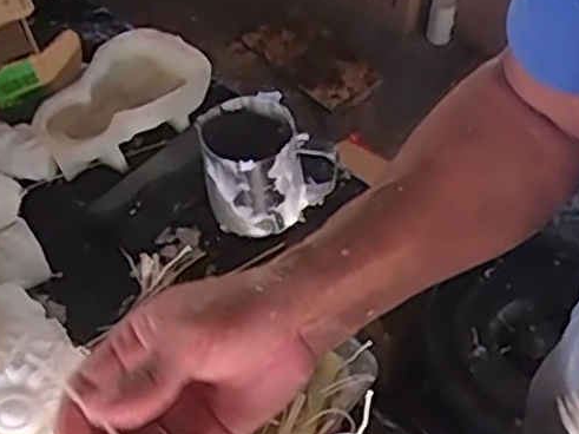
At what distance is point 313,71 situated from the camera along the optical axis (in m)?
1.907

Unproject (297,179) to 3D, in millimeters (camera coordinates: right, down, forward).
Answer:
(8, -34, 696)

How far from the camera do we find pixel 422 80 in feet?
6.127

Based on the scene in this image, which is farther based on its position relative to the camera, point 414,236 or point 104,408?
point 414,236

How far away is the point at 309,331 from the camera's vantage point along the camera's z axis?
40.5 centimetres

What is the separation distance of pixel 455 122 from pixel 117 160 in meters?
0.411

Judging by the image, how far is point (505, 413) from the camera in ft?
3.428

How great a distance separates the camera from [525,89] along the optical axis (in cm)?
47.2

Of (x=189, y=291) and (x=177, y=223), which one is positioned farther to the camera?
(x=177, y=223)

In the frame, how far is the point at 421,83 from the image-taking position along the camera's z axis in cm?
186.7

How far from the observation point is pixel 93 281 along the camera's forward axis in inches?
27.34

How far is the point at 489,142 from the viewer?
463 millimetres

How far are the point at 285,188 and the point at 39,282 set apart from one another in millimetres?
236

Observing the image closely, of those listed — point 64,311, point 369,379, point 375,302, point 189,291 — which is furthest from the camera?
point 64,311

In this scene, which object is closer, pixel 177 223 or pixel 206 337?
pixel 206 337

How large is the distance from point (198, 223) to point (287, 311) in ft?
1.157

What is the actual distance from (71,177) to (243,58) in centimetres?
119.7

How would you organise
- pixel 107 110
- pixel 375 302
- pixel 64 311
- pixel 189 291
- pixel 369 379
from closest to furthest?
pixel 189 291 < pixel 375 302 < pixel 369 379 < pixel 64 311 < pixel 107 110

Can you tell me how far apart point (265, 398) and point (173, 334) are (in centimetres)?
6.8

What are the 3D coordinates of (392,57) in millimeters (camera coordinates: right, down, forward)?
(251, -391, 1880)

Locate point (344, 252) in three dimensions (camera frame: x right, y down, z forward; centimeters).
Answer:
(3.1, 2.0, 42.4)

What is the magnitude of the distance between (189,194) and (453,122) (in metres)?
0.333

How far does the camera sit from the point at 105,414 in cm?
34.7
